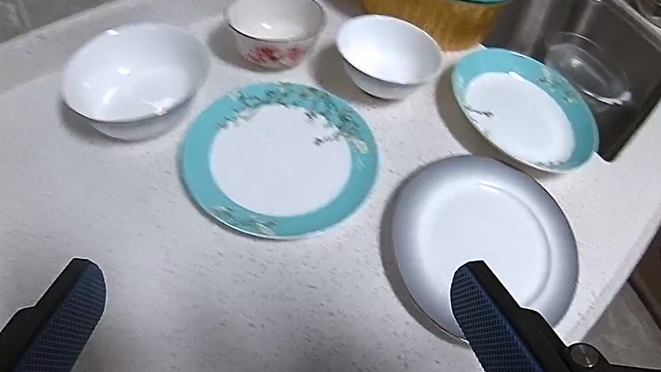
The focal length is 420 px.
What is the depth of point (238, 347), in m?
0.351
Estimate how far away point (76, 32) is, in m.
0.482
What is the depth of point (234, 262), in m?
0.407
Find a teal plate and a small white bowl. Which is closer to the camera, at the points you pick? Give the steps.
Teal plate: pixel (280, 161), depth: about 49.0 cm
Small white bowl: pixel (132, 81), depth: about 56.2 cm
Compare the depths: 49.0 < 56.2
Closer to the camera: teal plate
